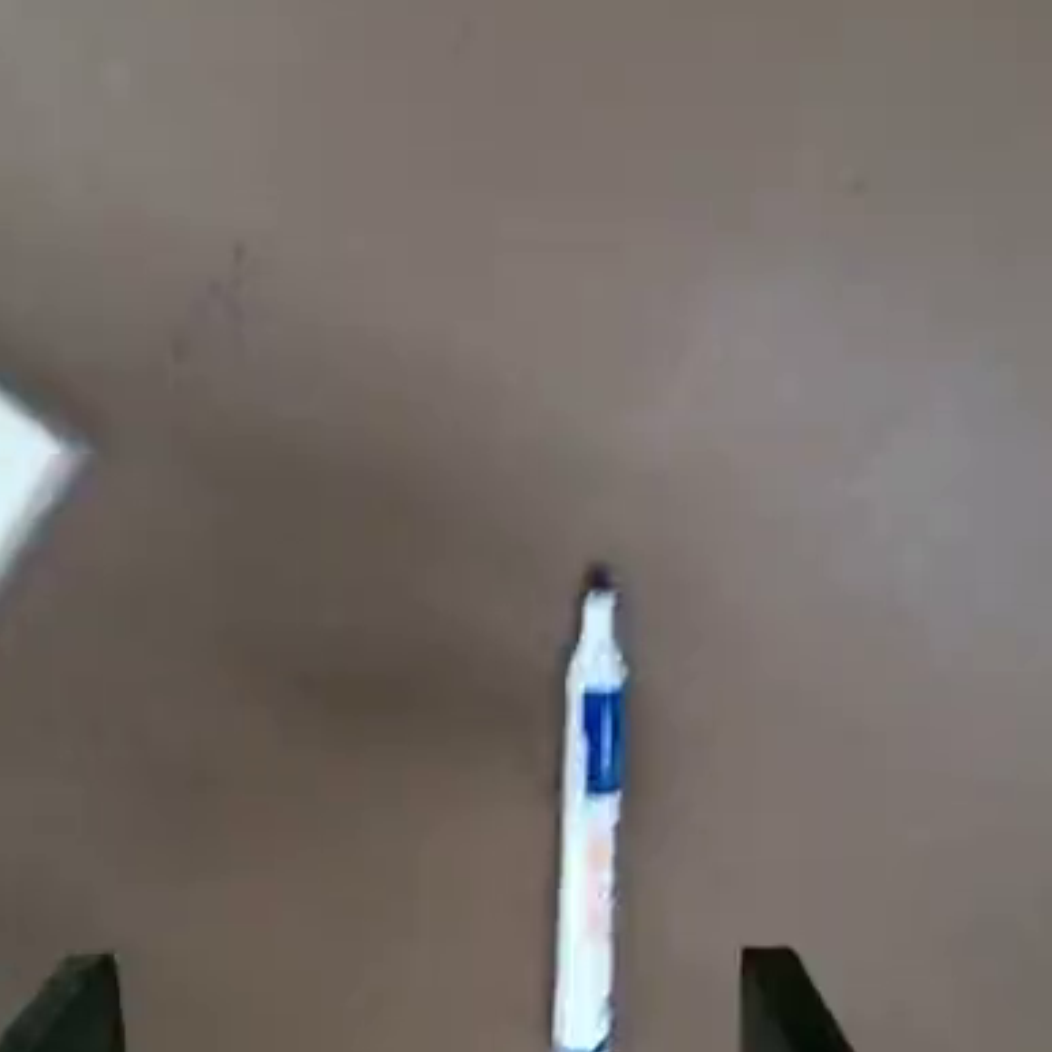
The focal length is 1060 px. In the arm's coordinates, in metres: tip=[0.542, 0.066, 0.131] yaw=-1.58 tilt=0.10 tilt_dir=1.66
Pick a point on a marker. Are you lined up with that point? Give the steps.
Marker: pixel (585, 827)
Spot straight below the gripper: (516, 735)
Offset right in the image ≈ 0.019 m
Offset up in the image ≈ -0.022 m
Image right, in the arm's axes = (cos(yaw), sin(yaw)) = (cos(-1.58), sin(-1.58)) = (-0.009, -1.000)
Image up, in the arm's axes = (-sin(yaw), cos(yaw)) = (1.000, -0.009)
Move = offset right × image right + offset up × image up = 0.019 × (-0.009, -1.000) + (-0.022) × (1.000, -0.009) = (-0.022, -0.019) m
New position = tip + move = (0.542, 0.066) + (-0.022, -0.019) = (0.520, 0.047) m
Distance to move = √((-0.022)² + (-0.019)²) = 0.029 m
Lined up (within 0.02 m)? 0.029 ≥ 0.02, so no
